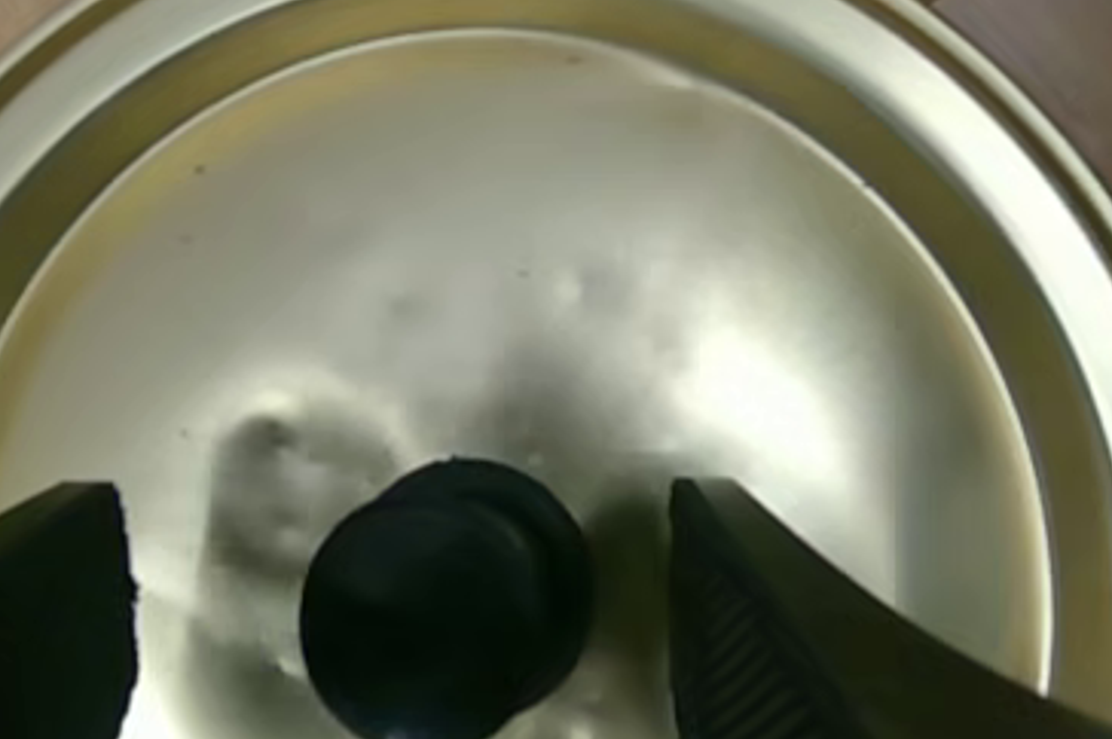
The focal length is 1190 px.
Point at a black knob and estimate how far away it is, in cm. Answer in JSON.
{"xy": [447, 600], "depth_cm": 11.0}
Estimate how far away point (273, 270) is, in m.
0.148
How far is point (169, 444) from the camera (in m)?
0.144
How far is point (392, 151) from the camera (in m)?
0.152
